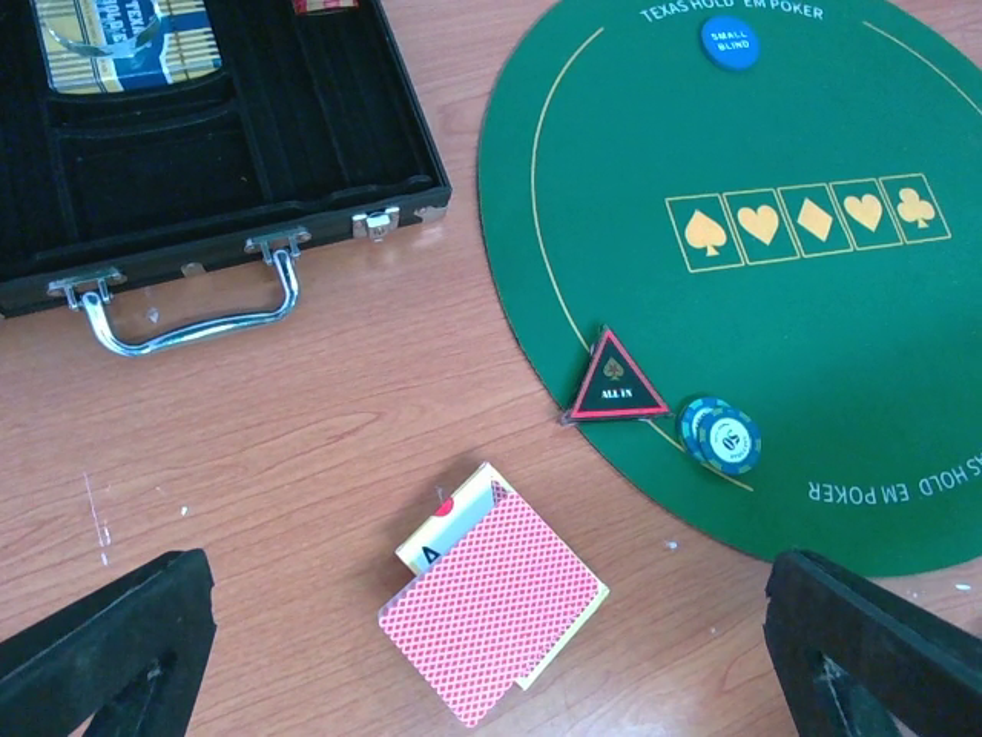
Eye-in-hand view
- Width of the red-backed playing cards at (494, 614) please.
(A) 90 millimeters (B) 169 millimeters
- (A) 90 millimeters
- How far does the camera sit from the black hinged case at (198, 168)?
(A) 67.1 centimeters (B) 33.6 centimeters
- (B) 33.6 centimeters
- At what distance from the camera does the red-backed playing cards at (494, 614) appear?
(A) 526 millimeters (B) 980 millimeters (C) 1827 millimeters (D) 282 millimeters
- (D) 282 millimeters
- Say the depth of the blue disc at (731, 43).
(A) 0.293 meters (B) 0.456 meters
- (B) 0.456 meters
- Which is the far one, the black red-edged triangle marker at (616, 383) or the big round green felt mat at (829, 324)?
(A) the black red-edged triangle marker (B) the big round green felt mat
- (B) the big round green felt mat
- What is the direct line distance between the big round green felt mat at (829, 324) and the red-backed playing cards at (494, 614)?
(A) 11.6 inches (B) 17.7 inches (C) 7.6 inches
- (A) 11.6 inches
